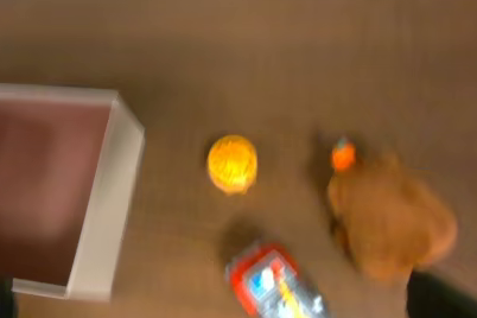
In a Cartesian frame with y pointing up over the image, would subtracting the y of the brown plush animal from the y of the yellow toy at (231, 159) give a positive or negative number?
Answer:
positive
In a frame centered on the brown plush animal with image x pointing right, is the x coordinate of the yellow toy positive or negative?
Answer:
negative
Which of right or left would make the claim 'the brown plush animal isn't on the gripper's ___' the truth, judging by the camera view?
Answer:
left
